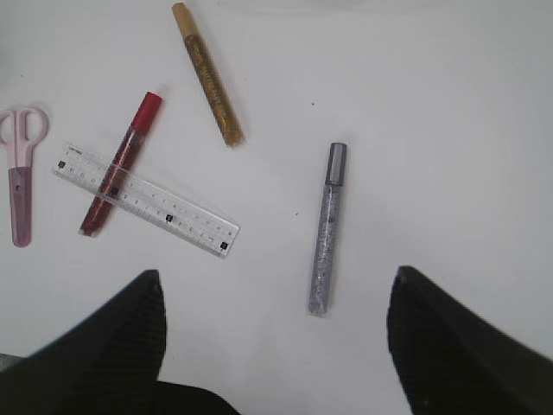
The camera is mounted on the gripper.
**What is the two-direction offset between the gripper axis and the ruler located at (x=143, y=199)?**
left 103 millimeters, then down 76 millimeters

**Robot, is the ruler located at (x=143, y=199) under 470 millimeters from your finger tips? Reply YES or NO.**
YES

